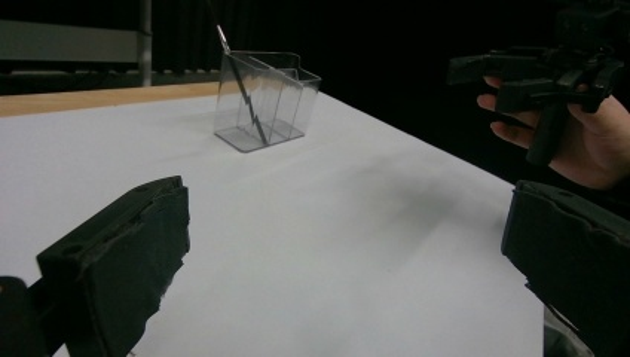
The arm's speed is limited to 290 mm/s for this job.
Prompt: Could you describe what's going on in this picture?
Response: A white-topped table holds a clear divided container with a slim dark item leaning inside it. Two dark gripper jaws frame the lower left and right of the view, and on the right a hand holds a black device. The background is mostly dark.

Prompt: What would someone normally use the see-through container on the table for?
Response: It is normally used to keep pens and other small desk items tidy.

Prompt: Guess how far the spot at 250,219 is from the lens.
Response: 11.4 inches

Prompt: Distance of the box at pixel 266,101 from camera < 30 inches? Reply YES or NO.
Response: YES

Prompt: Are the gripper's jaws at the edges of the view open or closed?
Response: The jaws are wide open.

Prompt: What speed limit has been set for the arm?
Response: The arm's speed limit is 290 mm/s.

